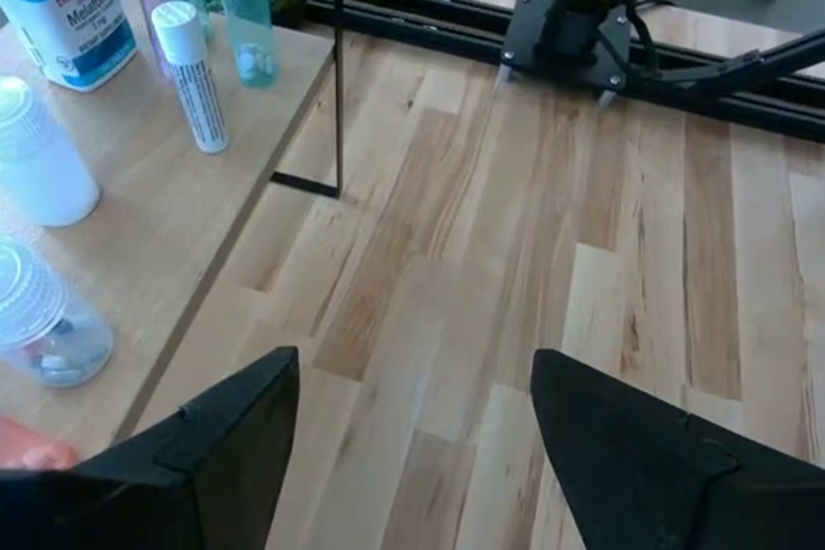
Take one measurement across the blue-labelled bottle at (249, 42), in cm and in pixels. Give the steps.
Actual size ~ 2.2 cm
Opposite edges: (231, 45), (272, 40)
Size in the image = sqrt((272 - 231)**2 + (45 - 40)**2) = 41 px
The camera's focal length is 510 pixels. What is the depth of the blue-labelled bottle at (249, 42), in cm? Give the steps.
Depth = focal length * actual size / size in the image = 510 * 2.2 / 41 = 27.4 cm
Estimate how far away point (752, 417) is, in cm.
35.7
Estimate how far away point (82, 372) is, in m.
0.196
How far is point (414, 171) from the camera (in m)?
0.460
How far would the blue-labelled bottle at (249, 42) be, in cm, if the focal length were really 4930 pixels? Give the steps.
Depth = focal length * actual size / size in the image = 4930 * 2.2 / 41 = 264.5 cm
